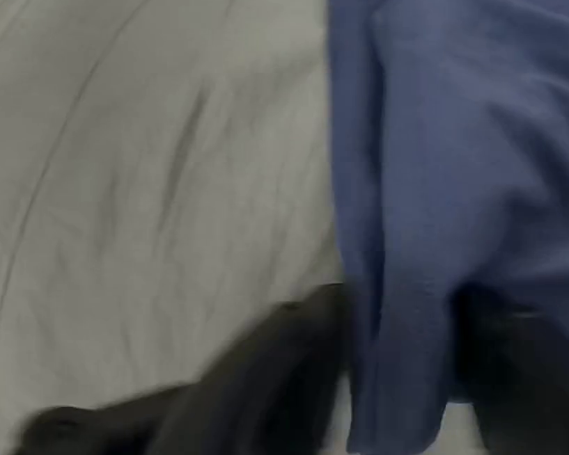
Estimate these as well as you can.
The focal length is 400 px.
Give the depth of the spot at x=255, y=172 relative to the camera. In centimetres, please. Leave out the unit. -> 12.9
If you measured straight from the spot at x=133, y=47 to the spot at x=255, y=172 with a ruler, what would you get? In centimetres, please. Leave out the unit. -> 7.1
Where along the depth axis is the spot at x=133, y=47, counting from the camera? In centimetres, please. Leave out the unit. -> 13.8
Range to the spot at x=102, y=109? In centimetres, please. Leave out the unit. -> 13.7
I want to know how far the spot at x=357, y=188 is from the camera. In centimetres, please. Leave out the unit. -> 12.5
